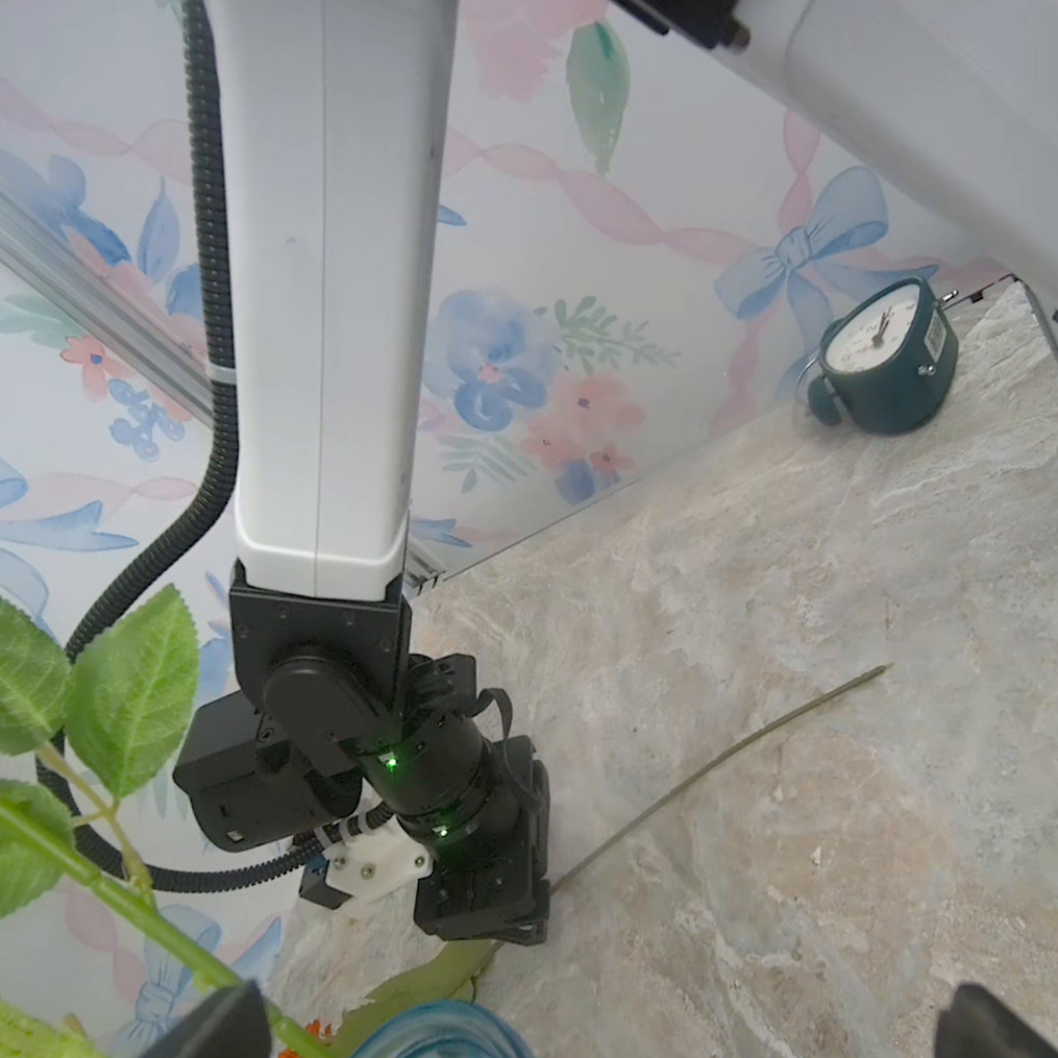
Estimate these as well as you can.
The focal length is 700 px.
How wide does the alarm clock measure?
roughly 3.6 inches
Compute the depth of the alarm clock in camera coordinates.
Looks like 18.6 inches.
